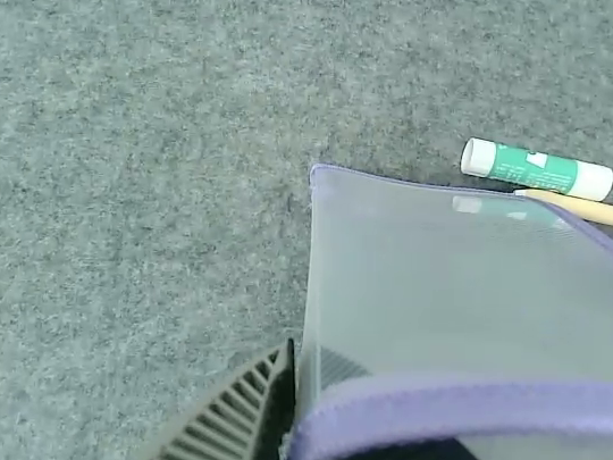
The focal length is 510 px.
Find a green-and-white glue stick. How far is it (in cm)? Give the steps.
Location: (487, 159)
Opposite edges: (462, 154), (611, 185)
Size in pixels = sqrt((611 - 462)^2 + (185 - 154)^2) = 152 px
Physical size ≈ 8.4 cm
Depth = focal length * physical size / size in pixels = 510 * 8.4 / 152 = 28.2 cm
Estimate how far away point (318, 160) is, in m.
0.284
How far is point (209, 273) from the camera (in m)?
0.264
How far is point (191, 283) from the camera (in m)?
0.262
